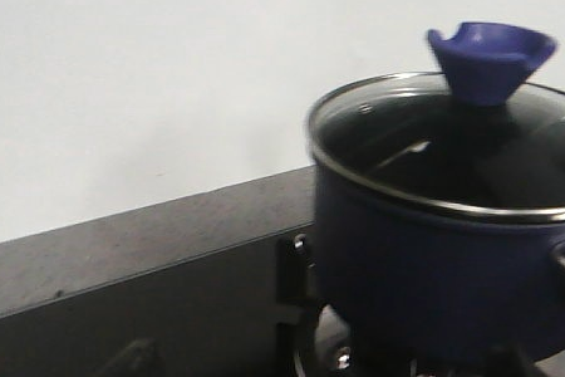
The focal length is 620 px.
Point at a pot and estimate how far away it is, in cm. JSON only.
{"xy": [478, 191], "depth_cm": 25.0}
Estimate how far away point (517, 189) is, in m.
0.251
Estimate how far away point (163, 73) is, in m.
0.478
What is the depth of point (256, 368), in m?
0.371
